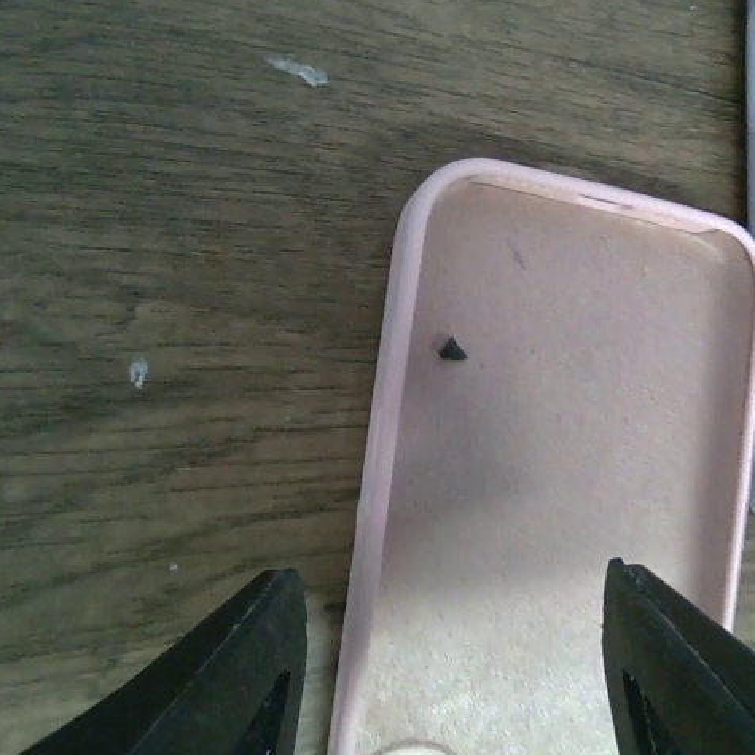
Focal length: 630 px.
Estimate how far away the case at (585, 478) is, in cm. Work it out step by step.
True size: about 7.8 cm
Edge pixels: (366, 451), (746, 498)
Size in the image = sqrt((746 - 366)^2 + (498 - 451)^2) = 383 px
Distance from the camera = focal length * true size / size in the image = 630 * 7.8 / 383 = 12.8 cm
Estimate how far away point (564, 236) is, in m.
0.12
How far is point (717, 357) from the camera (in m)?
0.13
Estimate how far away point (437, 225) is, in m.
0.12
